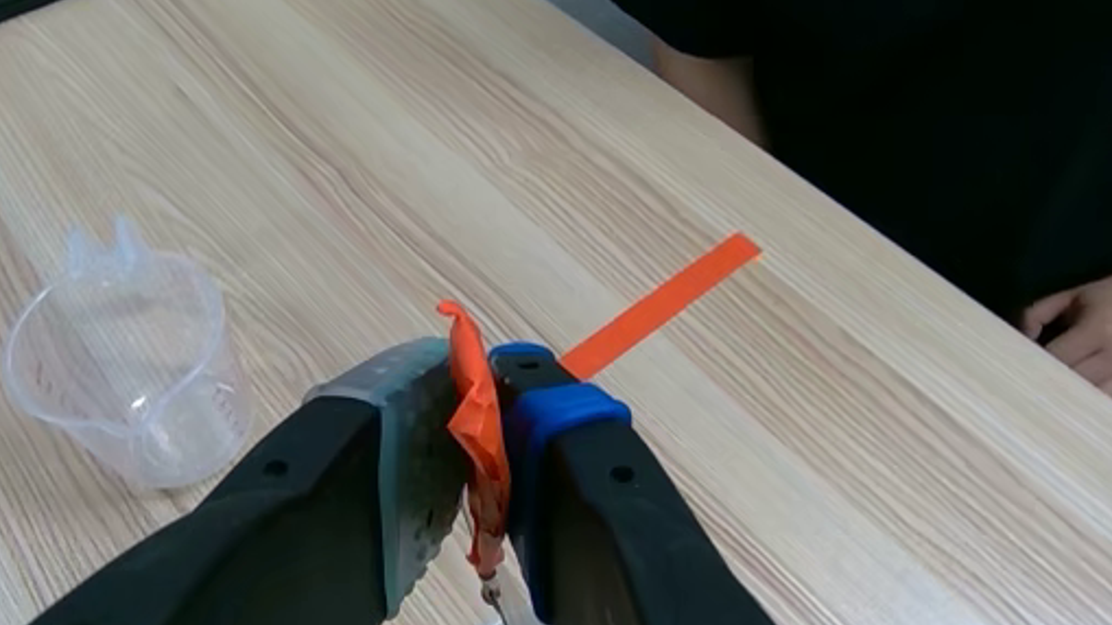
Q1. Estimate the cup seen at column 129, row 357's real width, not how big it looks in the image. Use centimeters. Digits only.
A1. 11.4

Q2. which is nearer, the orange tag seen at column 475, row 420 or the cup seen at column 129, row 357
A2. orange tag

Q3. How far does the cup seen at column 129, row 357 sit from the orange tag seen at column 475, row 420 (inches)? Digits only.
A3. 16.7

